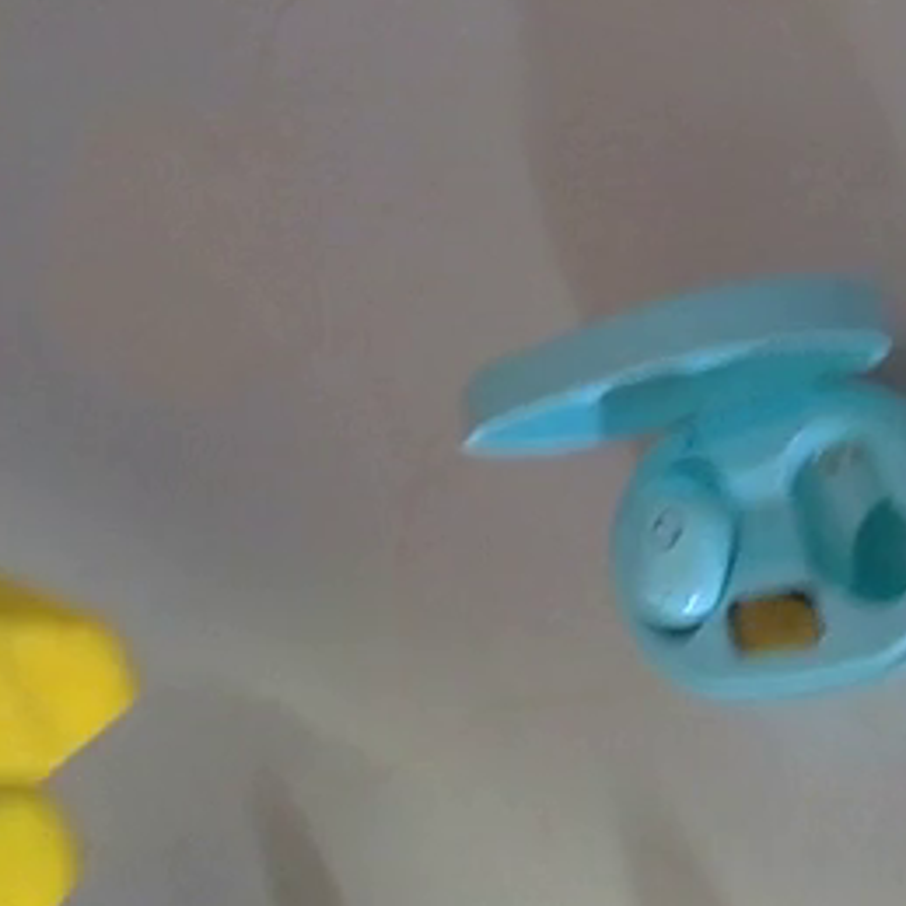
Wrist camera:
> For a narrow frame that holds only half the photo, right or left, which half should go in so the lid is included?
right
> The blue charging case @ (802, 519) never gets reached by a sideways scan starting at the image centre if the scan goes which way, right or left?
left
